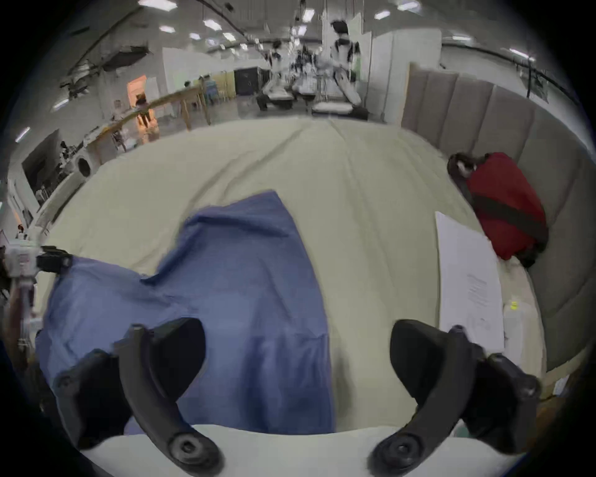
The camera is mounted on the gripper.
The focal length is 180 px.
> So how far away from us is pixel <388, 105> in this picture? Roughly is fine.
206 cm
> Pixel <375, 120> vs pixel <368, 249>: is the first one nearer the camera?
No
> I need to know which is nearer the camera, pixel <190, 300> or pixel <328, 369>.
Pixel <328, 369>
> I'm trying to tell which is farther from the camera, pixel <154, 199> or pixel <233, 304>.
Pixel <154, 199>
